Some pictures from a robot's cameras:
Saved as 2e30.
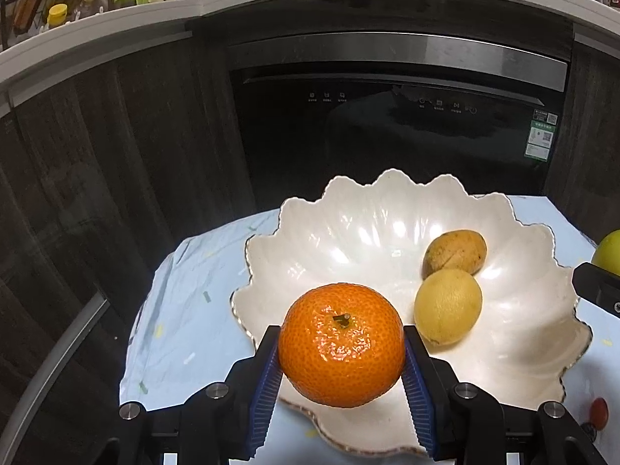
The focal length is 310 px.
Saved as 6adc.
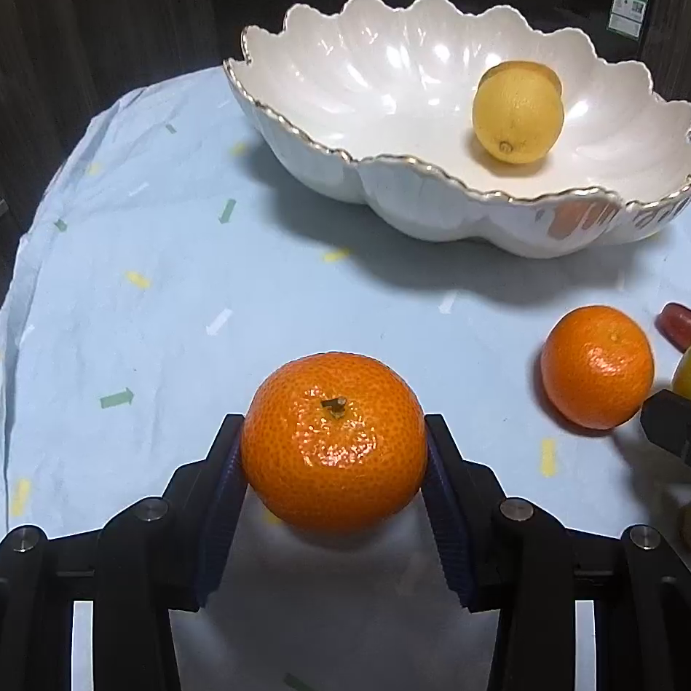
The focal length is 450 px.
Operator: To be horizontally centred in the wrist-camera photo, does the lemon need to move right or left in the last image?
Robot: left
